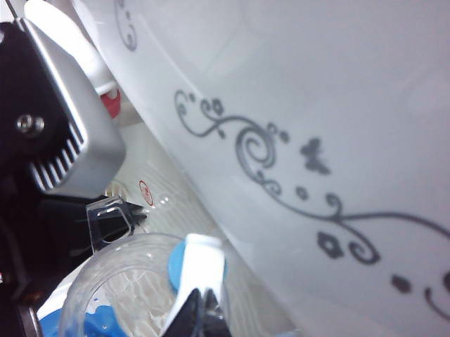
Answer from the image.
Given the gripper's current pointing direction, how far ahead of the fingertips is the vertical switch near (205, 262)? Answer in a sentence.
Measured along the approach axis, the fingertips are short of the vertical switch near (205, 262) by 1.8 centimetres.
